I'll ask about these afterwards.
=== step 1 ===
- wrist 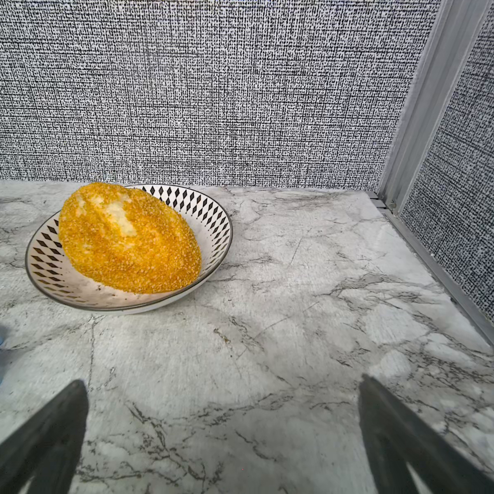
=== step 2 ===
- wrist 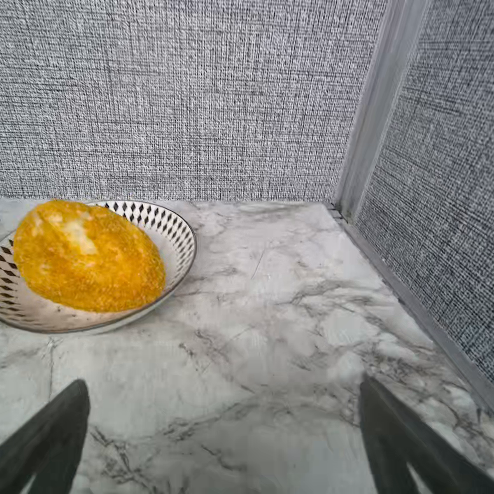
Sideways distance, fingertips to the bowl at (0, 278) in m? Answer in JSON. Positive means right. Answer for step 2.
{"right_m": -0.217}
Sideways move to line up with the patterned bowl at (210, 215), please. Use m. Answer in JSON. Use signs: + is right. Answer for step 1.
{"right_m": -0.019}
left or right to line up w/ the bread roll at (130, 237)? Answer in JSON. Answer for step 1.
{"value": "left"}
